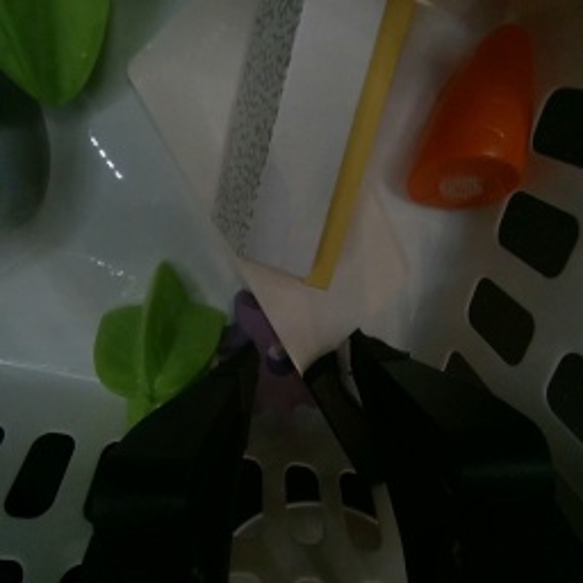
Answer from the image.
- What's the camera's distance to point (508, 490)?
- 7.1 cm
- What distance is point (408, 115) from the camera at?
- 13.1 cm
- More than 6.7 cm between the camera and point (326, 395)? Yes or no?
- yes
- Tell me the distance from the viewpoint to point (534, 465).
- 7.1 cm
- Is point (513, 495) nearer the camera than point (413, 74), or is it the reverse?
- point (513, 495)
